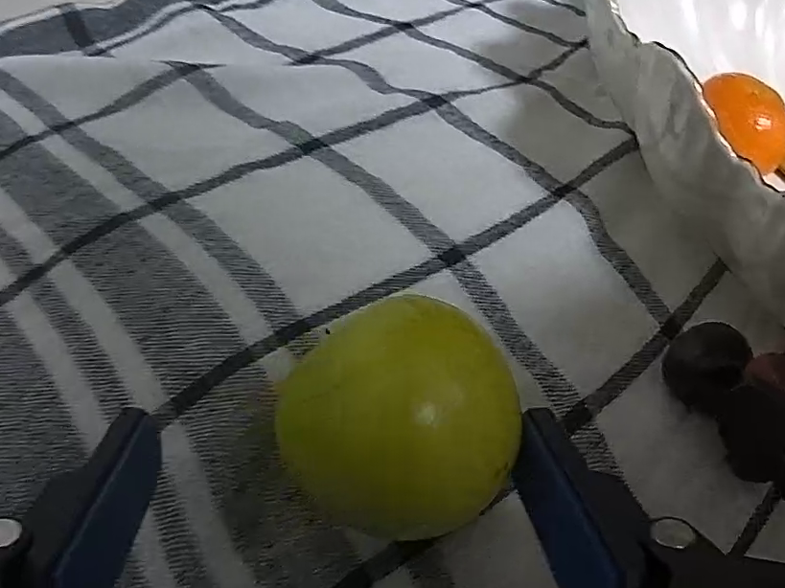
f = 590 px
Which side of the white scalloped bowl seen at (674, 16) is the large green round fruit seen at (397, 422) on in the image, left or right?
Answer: left
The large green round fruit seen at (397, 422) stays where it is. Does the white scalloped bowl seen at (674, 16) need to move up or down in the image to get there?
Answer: down
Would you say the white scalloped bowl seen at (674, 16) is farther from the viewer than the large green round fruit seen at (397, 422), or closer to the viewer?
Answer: farther
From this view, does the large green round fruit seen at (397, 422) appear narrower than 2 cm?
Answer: no
